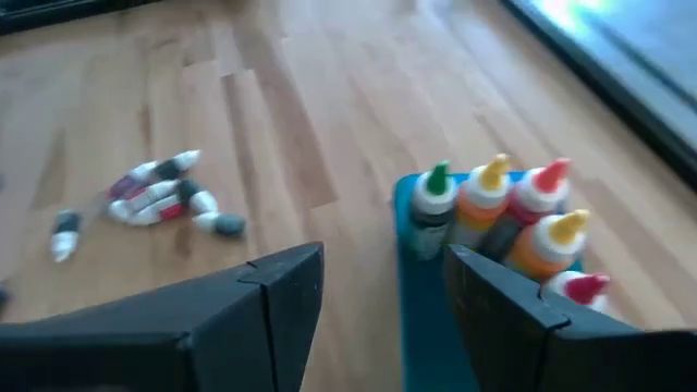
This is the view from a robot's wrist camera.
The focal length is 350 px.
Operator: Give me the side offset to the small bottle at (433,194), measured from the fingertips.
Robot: Right by 4.2 cm.
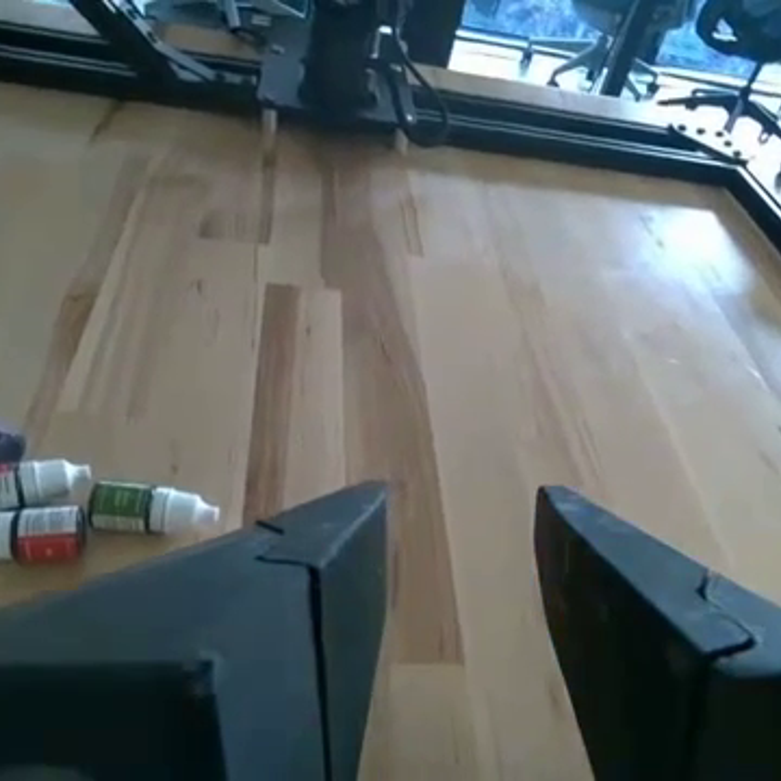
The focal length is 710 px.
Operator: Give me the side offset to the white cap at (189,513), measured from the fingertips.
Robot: Left by 9.7 cm.
